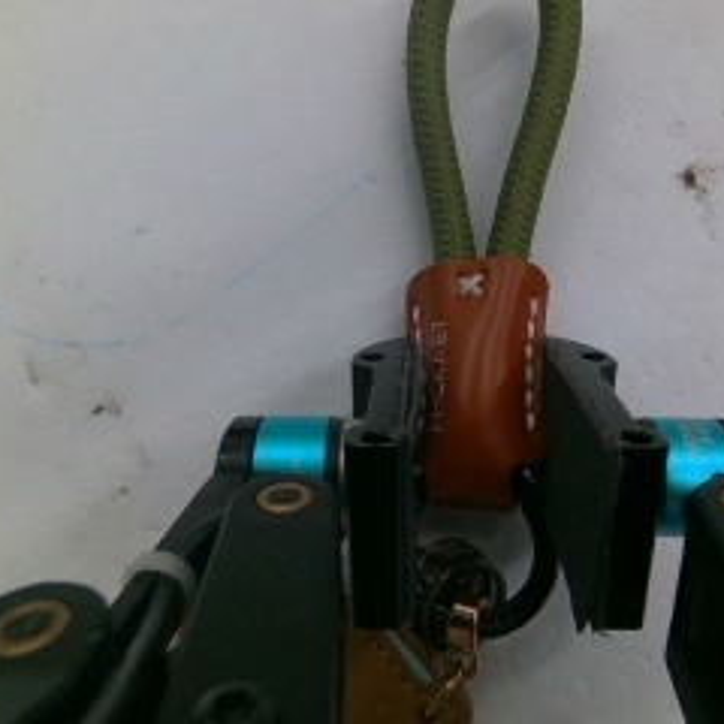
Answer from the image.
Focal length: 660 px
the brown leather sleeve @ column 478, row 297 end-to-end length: 0.03 metres
